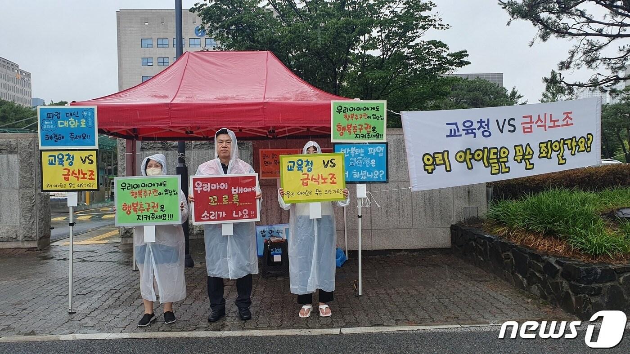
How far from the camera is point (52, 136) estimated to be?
15.0 feet

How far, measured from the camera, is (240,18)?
1240cm

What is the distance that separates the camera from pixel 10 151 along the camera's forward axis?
7.83m

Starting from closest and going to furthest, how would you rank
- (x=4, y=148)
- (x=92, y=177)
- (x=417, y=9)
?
(x=92, y=177), (x=4, y=148), (x=417, y=9)

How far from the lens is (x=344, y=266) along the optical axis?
6547mm

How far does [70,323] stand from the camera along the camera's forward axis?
14.1 ft

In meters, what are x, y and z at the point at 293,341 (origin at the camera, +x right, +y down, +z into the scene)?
(-0.21, 1.55, 3.75)

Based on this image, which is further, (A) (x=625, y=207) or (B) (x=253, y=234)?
(A) (x=625, y=207)

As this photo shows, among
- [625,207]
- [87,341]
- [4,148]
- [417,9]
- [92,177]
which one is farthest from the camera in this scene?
[417,9]

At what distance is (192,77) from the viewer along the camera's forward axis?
5848 mm

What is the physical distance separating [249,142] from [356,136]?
3.16m

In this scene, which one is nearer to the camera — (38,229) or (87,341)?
(87,341)

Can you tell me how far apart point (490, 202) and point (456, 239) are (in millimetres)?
962

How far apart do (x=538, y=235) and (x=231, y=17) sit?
11.3 meters

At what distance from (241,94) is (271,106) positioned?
624 millimetres

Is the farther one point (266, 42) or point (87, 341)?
point (266, 42)

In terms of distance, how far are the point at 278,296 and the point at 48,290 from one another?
10.7ft

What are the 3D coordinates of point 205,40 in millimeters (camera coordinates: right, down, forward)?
(-15165, -19042, 55406)

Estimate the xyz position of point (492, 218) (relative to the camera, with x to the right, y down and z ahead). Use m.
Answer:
(2.83, 0.66, 6.35)

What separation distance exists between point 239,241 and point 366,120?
2097 millimetres

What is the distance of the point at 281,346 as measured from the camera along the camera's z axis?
11.9 feet

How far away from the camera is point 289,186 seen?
436 centimetres

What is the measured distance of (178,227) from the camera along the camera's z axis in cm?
438
